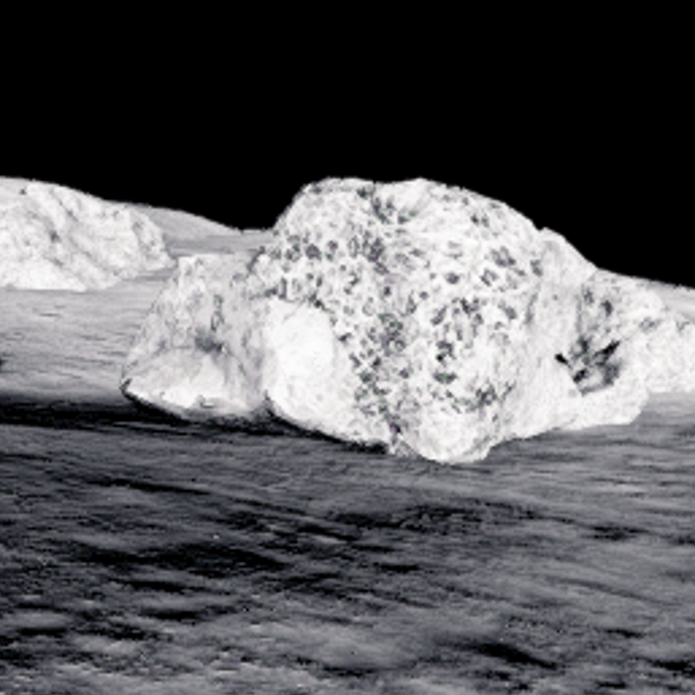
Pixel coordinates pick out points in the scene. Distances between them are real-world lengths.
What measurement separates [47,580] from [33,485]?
17.0 ft

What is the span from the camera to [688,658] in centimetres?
987

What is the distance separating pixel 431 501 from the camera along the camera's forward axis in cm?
1780

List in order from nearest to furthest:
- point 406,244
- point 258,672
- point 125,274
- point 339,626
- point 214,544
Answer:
point 258,672 < point 339,626 < point 214,544 < point 406,244 < point 125,274

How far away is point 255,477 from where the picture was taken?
1809cm

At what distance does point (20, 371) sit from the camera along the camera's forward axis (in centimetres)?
4092

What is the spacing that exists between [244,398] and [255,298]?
278 cm

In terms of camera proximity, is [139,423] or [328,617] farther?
[139,423]

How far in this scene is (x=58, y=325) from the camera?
53.5 meters

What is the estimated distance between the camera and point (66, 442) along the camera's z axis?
1984cm

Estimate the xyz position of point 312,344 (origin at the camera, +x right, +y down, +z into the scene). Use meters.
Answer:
(-0.85, 0.05, 23.16)

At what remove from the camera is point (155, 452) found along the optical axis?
64.9 feet

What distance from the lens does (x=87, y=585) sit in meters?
9.64

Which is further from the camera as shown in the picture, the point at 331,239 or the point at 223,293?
the point at 223,293

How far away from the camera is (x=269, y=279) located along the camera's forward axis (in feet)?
81.0

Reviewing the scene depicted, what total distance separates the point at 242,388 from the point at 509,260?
26.8 feet

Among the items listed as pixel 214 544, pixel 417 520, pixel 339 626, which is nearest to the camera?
pixel 339 626

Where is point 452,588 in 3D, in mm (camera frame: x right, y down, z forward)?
(1465, 3337, 11530)

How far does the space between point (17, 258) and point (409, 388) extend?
50837mm

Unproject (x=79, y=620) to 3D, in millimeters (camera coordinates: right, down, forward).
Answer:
(-2637, 2722, 8486)

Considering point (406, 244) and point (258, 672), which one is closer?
point (258, 672)

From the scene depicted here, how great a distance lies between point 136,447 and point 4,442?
2825 mm

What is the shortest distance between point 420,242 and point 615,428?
1435 centimetres
